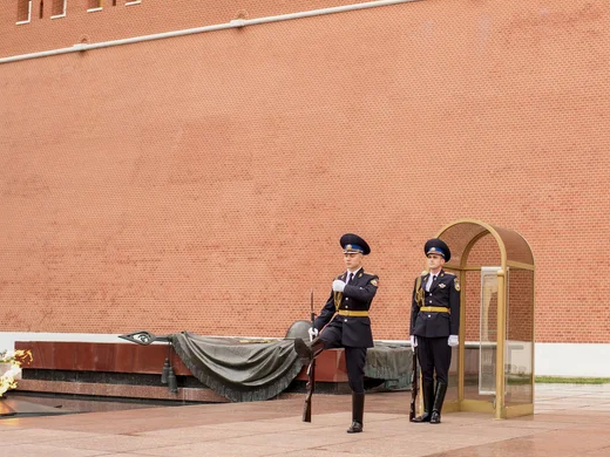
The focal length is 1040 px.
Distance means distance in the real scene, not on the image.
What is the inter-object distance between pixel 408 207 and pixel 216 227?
3295 millimetres

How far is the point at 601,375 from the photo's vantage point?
13.0 meters

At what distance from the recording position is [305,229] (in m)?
15.5

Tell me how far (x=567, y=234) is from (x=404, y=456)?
8878 mm

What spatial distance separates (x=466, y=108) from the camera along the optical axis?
47.2 feet

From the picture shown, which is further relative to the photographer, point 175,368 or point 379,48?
point 379,48

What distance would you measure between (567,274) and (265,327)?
15.1ft

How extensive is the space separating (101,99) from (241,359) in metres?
8.90

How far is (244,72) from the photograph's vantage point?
648 inches

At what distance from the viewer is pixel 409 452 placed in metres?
5.25

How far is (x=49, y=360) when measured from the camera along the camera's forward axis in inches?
460

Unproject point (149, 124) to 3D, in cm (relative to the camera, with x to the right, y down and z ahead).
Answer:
(-257, -172, 1728)

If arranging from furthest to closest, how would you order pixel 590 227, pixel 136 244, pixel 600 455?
pixel 136 244, pixel 590 227, pixel 600 455

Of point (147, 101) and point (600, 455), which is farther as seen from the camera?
point (147, 101)

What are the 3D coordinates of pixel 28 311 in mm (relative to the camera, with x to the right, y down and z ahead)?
(-4737, 1418, 17959)

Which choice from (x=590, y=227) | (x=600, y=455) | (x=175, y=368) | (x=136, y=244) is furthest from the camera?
(x=136, y=244)

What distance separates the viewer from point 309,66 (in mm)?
15832

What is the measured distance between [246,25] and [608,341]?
295 inches

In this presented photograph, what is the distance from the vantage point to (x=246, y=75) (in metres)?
16.4

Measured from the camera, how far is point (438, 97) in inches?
576

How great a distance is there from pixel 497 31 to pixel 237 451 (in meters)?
10.3

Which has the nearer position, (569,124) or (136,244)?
(569,124)

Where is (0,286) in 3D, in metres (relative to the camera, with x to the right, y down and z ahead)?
(-5.34, 1.02, 18.37)
